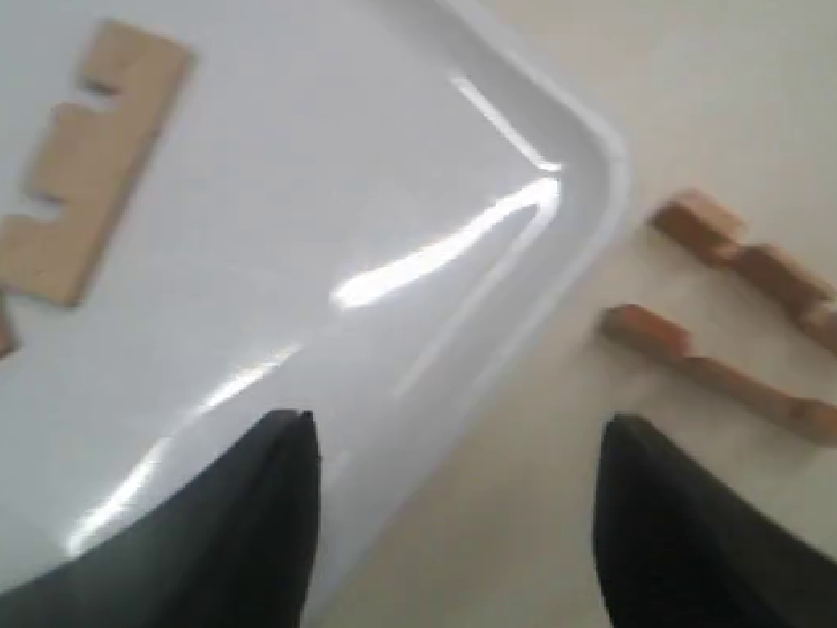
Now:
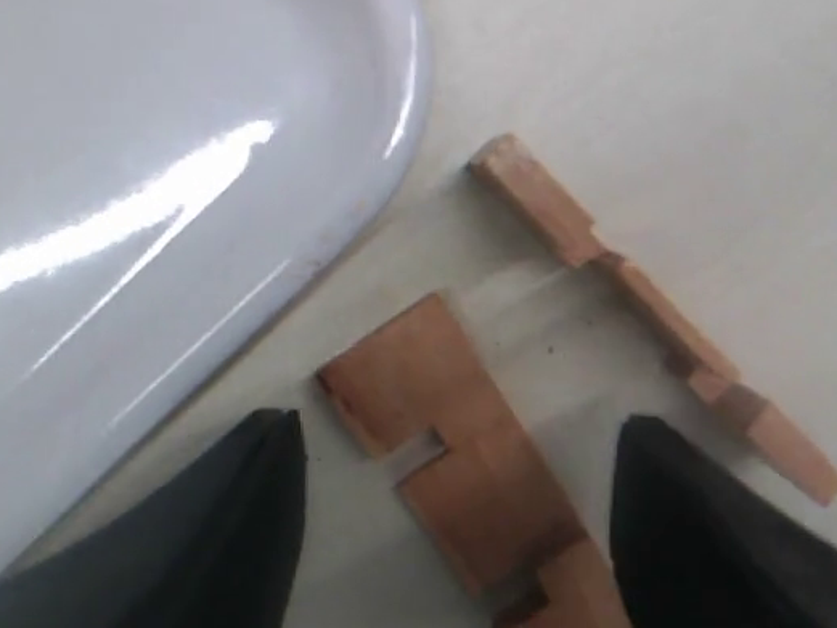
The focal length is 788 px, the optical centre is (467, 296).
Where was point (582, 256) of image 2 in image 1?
[735, 248]
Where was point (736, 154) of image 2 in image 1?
[799, 192]
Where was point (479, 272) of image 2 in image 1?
[669, 277]
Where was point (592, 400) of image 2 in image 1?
[750, 344]
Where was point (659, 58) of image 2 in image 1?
[745, 147]
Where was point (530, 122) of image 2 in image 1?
[682, 191]
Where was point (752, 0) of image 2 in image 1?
[788, 111]
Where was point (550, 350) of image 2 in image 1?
[719, 318]
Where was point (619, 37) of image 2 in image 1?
[721, 139]
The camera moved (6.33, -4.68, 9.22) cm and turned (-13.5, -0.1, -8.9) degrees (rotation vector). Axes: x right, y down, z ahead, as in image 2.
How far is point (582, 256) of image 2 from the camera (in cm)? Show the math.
In image 1: (735, 248)
Lens distortion: small
Corrected for the turn = (735, 248) rotated by (13.5, 0.1, 8.9) degrees = (766, 101)
Parallax in x = 766 − 582 = 184 px
Pixels from centre = 766 − 467 = 299 px
Depth = (focal length × move right − pixels from centre × move ahead) / parallax = (788 × 6.33 − 299 × 9.22) / 184 = (4988.04 − 2756.78) / 184 = 2231.26 / 184 = 12.1 cm
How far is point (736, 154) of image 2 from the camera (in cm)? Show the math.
In image 1: (799, 192)
Lens distortion: small
Corrected for the turn = (799, 192) rotated by (13.5, 0.1, 8.9) degrees = (846, 51)
Parallax in x = 846 − 736 = 110 px
Pixels from centre = 846 − 467 = 379 px
Depth = (focal length × move right − pixels from centre × move ahead) / parallax = (788 × 6.33 − 379 × 9.22) / 110 = (4988.04 − 3494.38) / 110 = 1493.66 / 110 = 13.6 cm
